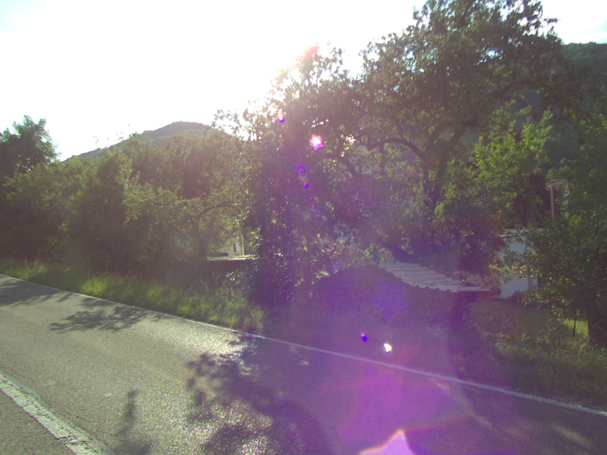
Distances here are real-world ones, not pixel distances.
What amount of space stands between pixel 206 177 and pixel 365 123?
47.7ft

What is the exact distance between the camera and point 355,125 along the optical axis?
885cm

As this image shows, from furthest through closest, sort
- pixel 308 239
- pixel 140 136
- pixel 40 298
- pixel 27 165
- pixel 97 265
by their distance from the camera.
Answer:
pixel 27 165
pixel 140 136
pixel 97 265
pixel 40 298
pixel 308 239

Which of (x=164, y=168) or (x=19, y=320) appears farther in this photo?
(x=164, y=168)

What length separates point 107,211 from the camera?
17.5 metres

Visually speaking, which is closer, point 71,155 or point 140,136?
point 140,136

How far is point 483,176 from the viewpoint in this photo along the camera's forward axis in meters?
12.3

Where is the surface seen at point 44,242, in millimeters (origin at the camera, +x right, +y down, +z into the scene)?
(-12889, 708, 23480)

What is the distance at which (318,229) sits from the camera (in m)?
9.32

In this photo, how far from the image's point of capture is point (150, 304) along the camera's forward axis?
9.29 meters

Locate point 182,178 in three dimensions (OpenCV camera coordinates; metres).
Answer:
(-5.70, -2.24, 22.05)

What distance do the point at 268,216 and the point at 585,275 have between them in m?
5.44

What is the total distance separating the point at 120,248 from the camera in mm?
16601

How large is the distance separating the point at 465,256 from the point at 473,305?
1581mm

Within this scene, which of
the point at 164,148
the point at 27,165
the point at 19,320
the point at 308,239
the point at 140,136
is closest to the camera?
the point at 19,320

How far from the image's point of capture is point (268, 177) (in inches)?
358

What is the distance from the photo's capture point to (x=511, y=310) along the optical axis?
14132 mm

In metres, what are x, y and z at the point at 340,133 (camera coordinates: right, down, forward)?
(0.92, -2.22, 11.17)

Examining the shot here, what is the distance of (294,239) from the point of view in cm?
958

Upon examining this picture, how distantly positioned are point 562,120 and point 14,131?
33.2 metres

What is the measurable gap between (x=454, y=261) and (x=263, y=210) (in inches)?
170

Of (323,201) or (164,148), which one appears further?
(164,148)

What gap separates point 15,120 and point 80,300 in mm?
26499
